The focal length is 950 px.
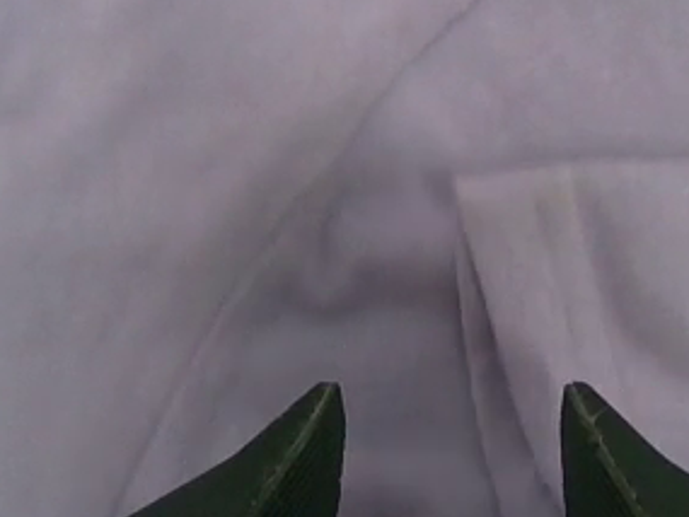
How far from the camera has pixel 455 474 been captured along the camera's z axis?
0.551 feet

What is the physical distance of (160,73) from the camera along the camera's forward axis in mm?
161

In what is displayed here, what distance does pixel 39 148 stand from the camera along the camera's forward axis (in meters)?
0.159

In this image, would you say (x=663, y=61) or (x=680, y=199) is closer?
(x=680, y=199)

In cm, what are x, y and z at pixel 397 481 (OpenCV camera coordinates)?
(1.0, 3.9, 16.5)

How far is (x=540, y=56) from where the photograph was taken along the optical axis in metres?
0.167

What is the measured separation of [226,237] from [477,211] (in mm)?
42

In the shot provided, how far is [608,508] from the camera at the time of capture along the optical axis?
0.097 m

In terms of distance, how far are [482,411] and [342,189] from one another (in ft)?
0.155

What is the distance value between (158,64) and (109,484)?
6.9 centimetres

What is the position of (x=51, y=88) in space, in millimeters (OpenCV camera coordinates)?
(-46, -27, 160)

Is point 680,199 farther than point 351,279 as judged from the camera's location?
No

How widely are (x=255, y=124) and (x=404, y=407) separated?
55 millimetres

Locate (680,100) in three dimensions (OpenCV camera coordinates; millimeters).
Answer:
(62, -29, 169)

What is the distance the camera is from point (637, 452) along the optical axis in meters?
0.107

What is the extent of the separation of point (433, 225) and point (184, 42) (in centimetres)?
5.1

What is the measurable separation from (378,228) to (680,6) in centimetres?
6.9

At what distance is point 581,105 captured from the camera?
167 millimetres

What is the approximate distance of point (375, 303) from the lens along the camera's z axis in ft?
0.539

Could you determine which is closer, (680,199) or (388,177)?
(680,199)

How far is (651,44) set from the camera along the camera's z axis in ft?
0.552
